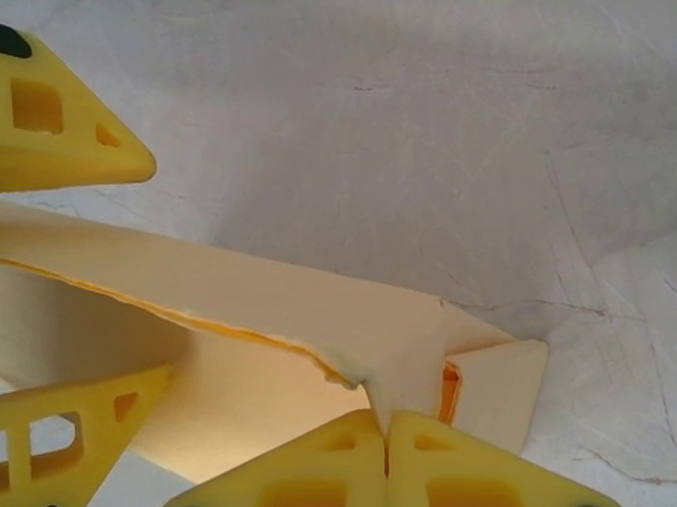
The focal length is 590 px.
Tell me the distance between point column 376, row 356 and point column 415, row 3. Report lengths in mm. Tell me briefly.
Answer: About 186 millimeters.
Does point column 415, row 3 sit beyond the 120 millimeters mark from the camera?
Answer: Yes
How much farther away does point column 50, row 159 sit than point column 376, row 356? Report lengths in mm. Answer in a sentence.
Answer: Point column 50, row 159 sits 37 millimeters further back.
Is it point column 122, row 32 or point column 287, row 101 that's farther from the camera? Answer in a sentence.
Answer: I'd go with point column 122, row 32.
